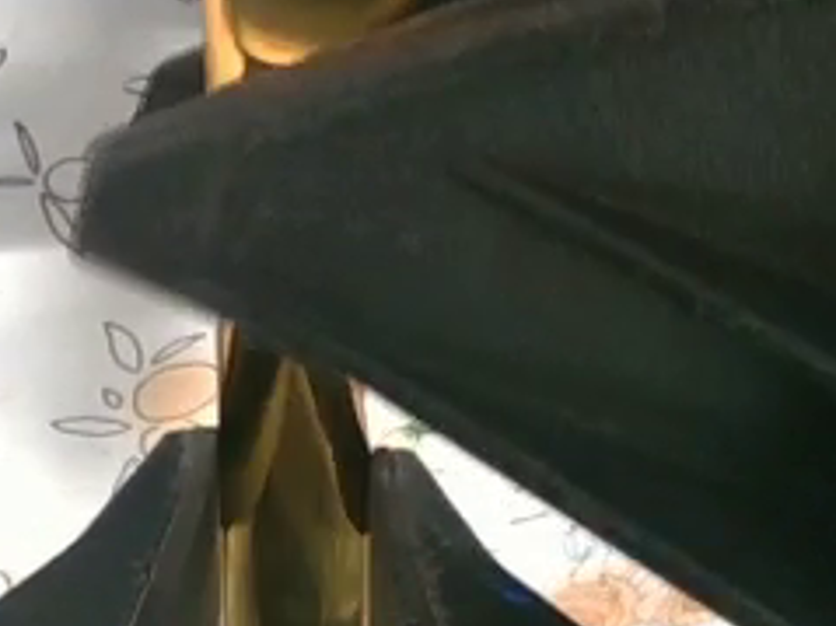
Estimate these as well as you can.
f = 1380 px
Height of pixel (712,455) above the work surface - 2.7 inches
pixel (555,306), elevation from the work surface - 2.3 inches
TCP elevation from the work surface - 1.5 inches
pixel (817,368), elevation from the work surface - 2.9 inches
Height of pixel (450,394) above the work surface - 2.2 inches
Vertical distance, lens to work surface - 5.0 inches
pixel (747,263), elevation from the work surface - 2.6 inches
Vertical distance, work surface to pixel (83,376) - 0.0 inches
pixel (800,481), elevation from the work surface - 3.0 inches
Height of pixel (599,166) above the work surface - 2.2 inches
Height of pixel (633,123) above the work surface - 2.2 inches
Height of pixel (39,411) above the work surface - 0.0 inches
